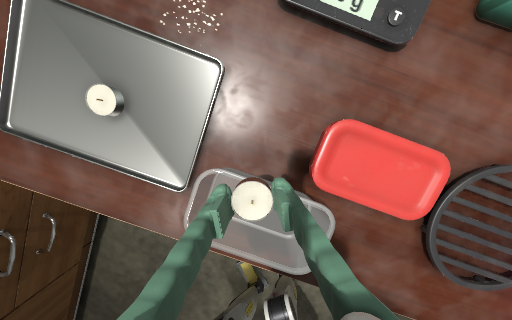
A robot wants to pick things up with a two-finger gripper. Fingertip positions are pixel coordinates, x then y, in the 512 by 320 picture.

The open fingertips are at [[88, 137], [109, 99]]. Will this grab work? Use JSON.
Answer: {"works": false, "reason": "finger_hits_object"}

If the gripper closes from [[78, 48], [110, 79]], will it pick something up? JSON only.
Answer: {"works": false, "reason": "misses"}

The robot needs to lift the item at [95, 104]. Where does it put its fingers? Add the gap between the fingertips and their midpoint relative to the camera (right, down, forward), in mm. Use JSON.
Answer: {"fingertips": [[107, 125], [110, 77]], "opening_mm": 59, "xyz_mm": [-189, -75, 237]}

